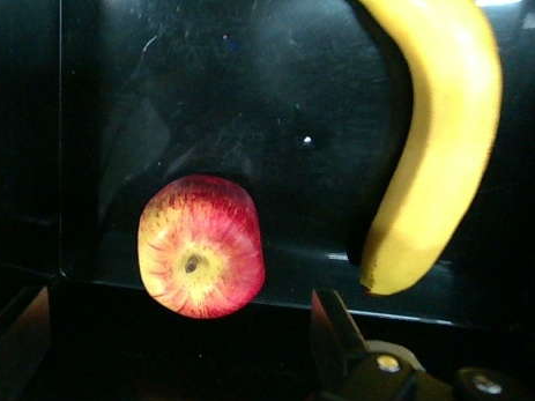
Along the direction of approach, how far does the banana @ column 444, row 37 lie ahead of the tips, in meters? -> approximately 0.056 m
Is the apple less than 0.1 m away from the gripper tips or not? -> yes
How far to the side of the end effector does the banana @ column 444, row 37 lie, in meters? -> 0.122 m to the right
Check the wrist cam and decide if the hand goes up or down to aim at the banana @ column 444, row 37. -> up
